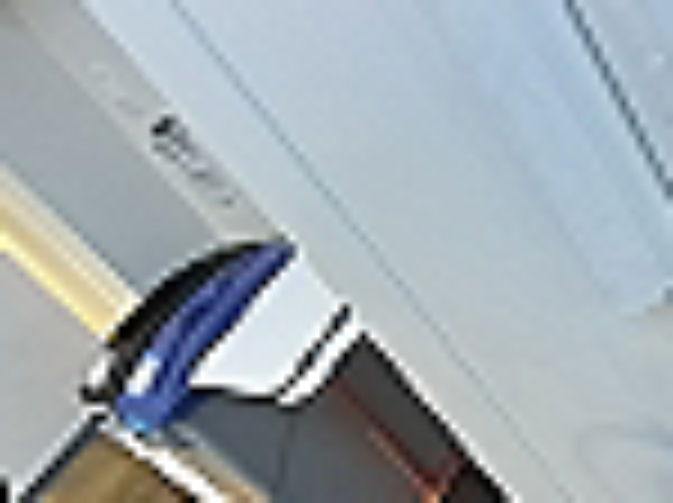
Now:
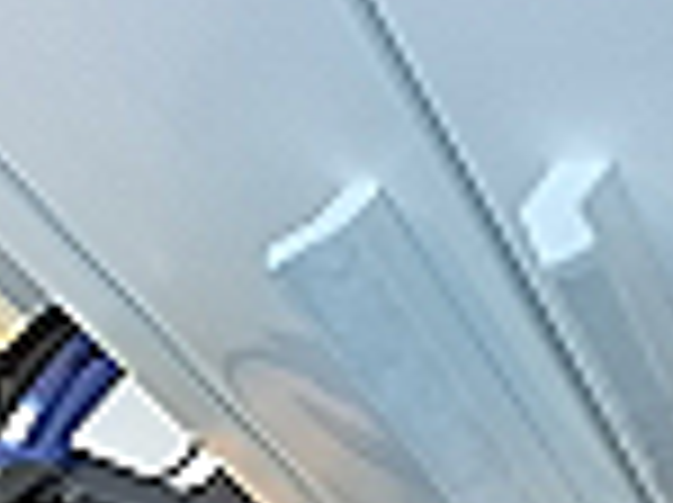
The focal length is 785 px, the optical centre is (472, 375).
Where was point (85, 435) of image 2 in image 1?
[205, 372]
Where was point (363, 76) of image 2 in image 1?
out of view
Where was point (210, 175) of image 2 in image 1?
out of view
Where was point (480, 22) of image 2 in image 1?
out of view
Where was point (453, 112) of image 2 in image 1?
out of view
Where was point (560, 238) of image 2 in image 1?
out of view
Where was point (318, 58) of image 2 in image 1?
out of view
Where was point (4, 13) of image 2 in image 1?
out of view
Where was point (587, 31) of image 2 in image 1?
out of view
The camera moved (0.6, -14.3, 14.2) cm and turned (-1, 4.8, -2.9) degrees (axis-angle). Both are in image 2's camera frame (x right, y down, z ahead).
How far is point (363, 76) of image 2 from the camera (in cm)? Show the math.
Match in image 1: out of view, so can't triangulate
Depth ≈ 17.1 cm
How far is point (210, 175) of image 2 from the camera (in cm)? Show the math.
Match in image 1: out of view, so can't triangulate
Depth ≈ 24.4 cm
